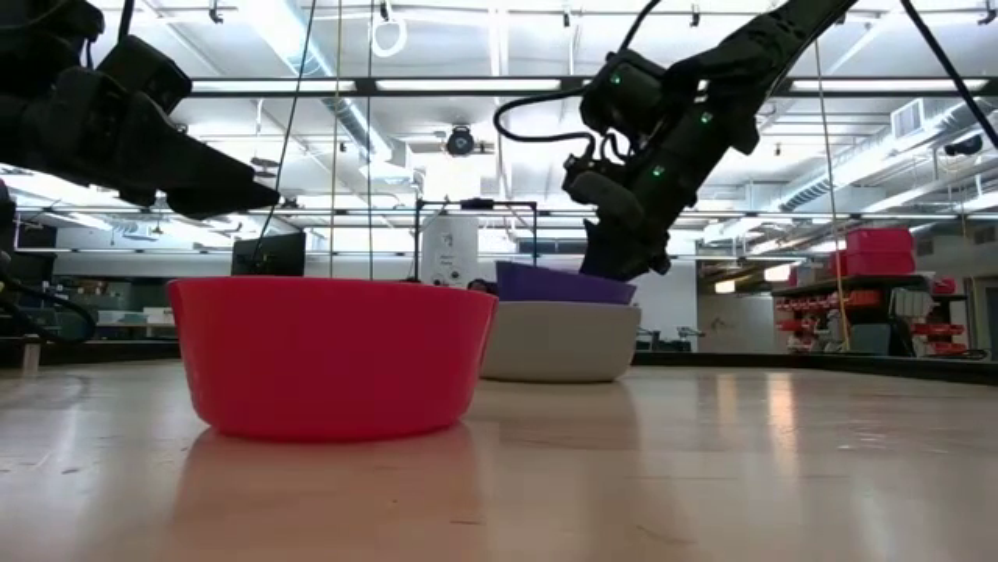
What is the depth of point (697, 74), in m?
0.42
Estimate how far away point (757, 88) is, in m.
0.42
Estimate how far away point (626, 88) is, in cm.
44.8
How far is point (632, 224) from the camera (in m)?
0.38
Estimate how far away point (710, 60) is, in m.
0.42
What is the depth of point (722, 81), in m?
0.43
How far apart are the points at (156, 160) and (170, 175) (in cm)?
1.6
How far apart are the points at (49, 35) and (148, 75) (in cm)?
7.2
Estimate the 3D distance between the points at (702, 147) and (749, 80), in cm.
6.6
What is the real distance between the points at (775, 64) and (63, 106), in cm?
50.2
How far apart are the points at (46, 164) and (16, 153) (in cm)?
2.5
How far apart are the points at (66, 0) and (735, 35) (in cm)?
51.6
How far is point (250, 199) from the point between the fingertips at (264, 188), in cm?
4.0
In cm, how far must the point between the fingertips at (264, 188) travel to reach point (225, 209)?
5.6
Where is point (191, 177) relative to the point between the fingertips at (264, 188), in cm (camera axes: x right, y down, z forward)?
-2.6, 0.2, -5.1
